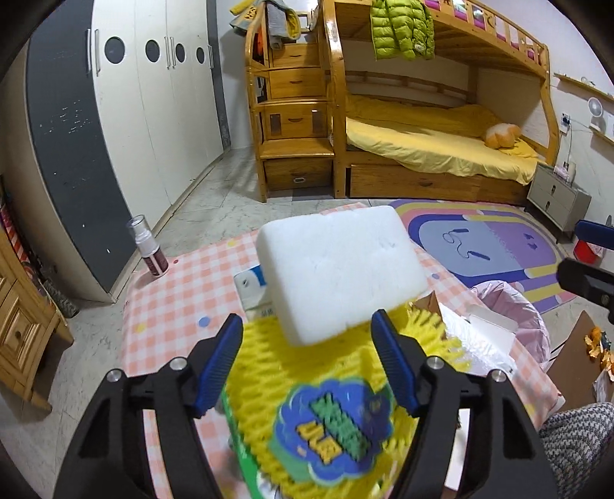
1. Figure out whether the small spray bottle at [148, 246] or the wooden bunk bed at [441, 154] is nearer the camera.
The small spray bottle
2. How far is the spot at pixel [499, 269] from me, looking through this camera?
82.3 cm
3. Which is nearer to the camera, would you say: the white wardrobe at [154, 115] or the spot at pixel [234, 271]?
The spot at pixel [234, 271]
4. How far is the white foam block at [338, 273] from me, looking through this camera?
12.4 cm
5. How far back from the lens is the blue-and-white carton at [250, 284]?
16.7 cm
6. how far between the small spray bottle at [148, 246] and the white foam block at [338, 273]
28.9 cm
